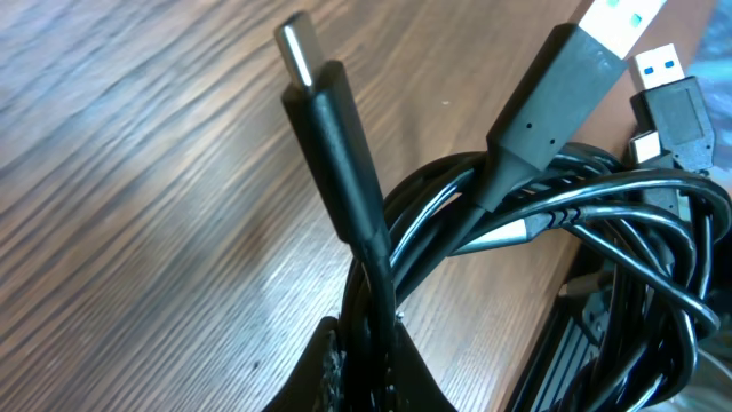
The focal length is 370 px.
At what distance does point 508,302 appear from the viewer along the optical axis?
1.019 ft

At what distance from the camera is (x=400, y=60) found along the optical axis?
228mm

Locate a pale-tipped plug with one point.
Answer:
[606,24]

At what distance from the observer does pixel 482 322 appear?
29.2 cm

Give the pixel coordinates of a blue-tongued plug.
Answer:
(669, 73)

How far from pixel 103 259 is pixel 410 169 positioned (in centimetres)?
16.8

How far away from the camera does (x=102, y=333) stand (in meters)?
0.151

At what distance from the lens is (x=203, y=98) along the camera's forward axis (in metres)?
0.167

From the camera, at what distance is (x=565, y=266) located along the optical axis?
36.0 cm

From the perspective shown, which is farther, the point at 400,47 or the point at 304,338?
the point at 400,47

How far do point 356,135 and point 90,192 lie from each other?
0.133 metres

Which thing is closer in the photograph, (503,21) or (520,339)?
(503,21)

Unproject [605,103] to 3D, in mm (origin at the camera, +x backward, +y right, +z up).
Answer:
(-383, 248, 107)

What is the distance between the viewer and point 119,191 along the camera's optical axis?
151 millimetres

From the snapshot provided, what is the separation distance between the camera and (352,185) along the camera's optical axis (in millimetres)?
70

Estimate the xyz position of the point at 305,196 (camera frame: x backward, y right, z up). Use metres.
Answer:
(-0.199, -0.033, 0.006)

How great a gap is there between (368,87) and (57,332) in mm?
185

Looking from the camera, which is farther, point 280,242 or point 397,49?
point 397,49

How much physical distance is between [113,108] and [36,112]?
0.079 feet

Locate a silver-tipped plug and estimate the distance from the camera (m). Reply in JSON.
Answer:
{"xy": [300, 47], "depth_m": 0.059}
